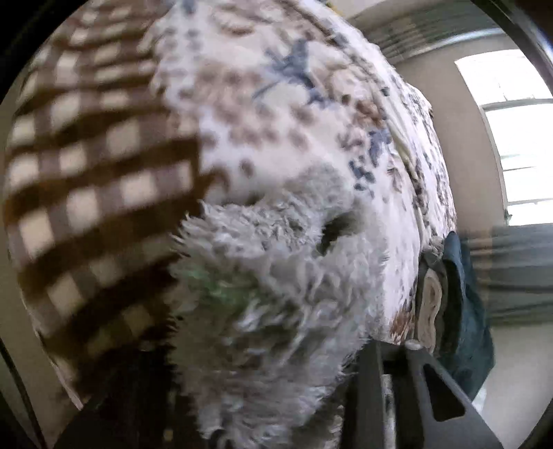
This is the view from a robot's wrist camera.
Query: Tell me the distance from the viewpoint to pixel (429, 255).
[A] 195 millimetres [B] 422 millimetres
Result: [B] 422 millimetres
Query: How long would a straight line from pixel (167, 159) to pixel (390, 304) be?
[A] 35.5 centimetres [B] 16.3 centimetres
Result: [A] 35.5 centimetres
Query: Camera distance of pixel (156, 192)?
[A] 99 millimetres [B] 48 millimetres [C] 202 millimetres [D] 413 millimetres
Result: [A] 99 millimetres
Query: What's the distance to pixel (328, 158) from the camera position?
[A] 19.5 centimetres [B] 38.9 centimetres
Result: [A] 19.5 centimetres
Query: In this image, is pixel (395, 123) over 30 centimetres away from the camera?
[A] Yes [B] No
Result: [A] Yes
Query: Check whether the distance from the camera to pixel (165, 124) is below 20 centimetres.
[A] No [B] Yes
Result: [B] Yes
